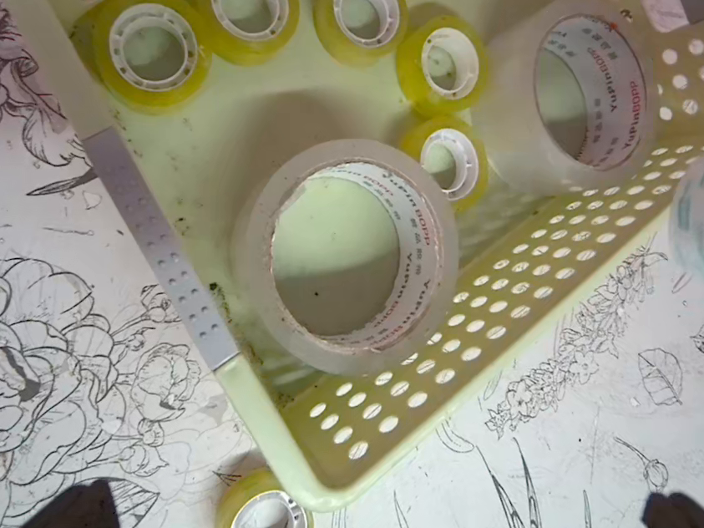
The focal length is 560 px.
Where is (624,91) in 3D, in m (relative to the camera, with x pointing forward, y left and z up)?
(0.306, -0.156, 0.093)

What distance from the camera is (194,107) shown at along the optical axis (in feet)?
0.851

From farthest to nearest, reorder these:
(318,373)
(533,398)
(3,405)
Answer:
(533,398) → (318,373) → (3,405)

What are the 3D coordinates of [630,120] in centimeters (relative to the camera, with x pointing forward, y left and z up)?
(30.3, -15.8, 7.7)

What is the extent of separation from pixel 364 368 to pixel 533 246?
11.4 cm

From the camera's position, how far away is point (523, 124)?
28.0 centimetres

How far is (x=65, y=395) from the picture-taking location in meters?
0.249

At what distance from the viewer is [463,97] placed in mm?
290

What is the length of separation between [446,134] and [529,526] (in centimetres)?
21.5

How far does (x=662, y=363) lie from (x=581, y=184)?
151 millimetres

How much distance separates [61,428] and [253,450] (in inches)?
3.23

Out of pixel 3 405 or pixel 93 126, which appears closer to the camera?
pixel 93 126

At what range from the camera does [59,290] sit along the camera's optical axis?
24.6 cm

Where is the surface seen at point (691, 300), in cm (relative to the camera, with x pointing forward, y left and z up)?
(37.8, -23.3, -2.2)

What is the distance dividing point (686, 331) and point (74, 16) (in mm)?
397

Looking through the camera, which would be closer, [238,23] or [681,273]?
[238,23]

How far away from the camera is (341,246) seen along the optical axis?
28.5 centimetres

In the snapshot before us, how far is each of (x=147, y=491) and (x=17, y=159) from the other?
0.474 feet

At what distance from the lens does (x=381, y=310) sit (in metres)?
0.293

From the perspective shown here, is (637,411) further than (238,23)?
Yes

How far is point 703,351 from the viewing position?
0.383 meters

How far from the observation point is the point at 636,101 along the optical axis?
300 millimetres

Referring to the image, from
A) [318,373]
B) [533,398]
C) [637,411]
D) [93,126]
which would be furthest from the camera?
[637,411]
